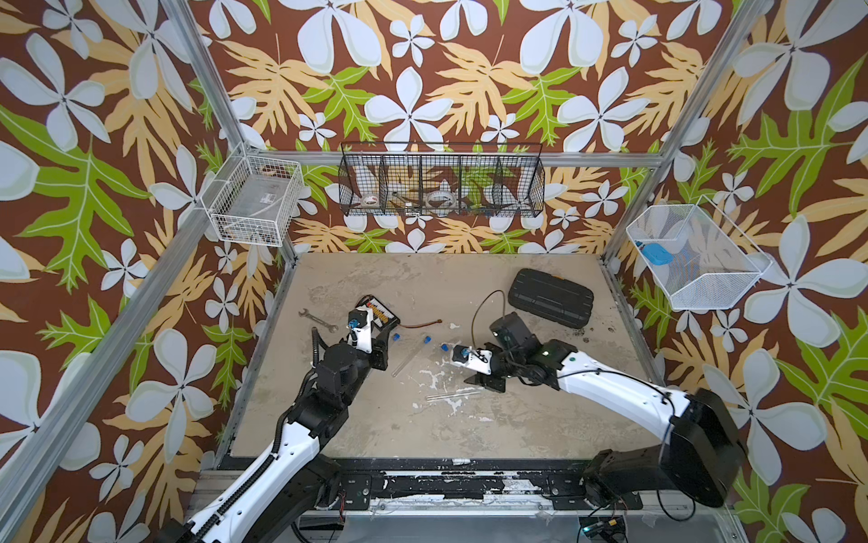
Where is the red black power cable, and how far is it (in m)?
(440, 320), 1.048 m
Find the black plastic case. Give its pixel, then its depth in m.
(534, 292), 1.050 m
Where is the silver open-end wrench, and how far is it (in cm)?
(331, 327), 103.1 cm
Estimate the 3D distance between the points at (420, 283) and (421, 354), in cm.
27.8
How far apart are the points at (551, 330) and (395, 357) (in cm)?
49.1
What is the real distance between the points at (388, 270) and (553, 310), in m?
0.572
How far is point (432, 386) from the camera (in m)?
0.915
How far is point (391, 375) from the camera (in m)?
0.932
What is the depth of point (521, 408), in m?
0.880
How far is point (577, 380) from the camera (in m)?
0.546
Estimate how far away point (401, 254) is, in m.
1.255
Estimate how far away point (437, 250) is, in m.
1.262
